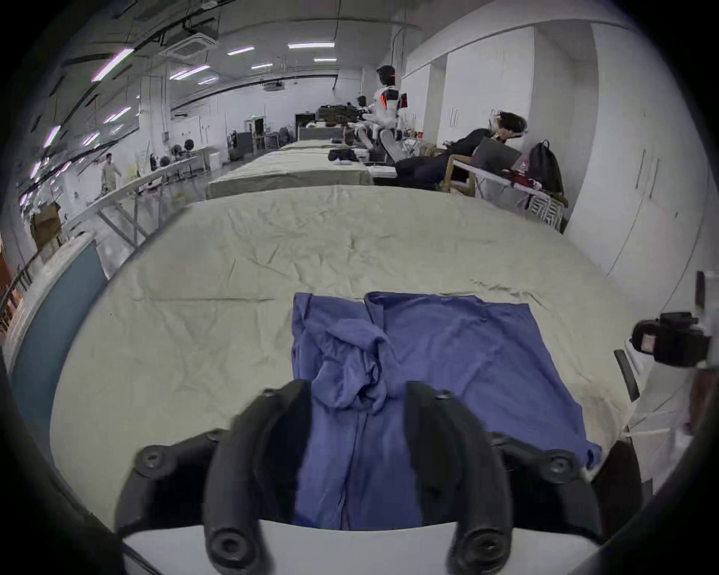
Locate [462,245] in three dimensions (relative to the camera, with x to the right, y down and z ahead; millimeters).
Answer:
(287, -122, 546)

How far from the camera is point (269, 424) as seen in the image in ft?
0.209

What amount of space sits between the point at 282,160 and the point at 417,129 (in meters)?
2.993

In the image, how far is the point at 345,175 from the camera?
1240mm

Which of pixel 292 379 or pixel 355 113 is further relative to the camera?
pixel 355 113

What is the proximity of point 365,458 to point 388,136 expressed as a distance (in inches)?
99.14

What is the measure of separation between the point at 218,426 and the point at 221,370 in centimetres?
8.1

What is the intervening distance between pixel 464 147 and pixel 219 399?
1.983 metres

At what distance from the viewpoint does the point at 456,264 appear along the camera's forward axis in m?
0.470

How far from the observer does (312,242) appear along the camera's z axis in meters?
0.496

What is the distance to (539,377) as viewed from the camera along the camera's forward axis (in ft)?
0.814

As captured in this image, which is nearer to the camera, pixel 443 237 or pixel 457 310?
pixel 457 310

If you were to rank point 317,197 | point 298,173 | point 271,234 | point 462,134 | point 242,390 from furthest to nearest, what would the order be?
point 462,134 → point 298,173 → point 317,197 → point 271,234 → point 242,390

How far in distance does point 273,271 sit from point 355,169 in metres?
1.120

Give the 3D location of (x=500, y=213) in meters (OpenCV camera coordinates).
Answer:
(0.687, -0.367, 0.853)

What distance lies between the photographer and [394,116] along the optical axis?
5.449ft

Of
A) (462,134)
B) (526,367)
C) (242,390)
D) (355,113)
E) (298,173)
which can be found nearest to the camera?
(242,390)

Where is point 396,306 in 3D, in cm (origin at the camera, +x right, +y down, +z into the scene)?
(6.1, 3.0, 35.3)

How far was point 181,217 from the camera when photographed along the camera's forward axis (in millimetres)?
628

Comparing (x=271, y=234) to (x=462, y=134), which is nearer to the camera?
(x=271, y=234)

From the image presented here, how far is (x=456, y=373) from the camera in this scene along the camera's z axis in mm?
264

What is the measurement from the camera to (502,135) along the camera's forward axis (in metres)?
1.065

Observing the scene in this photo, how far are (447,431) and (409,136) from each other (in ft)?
11.904
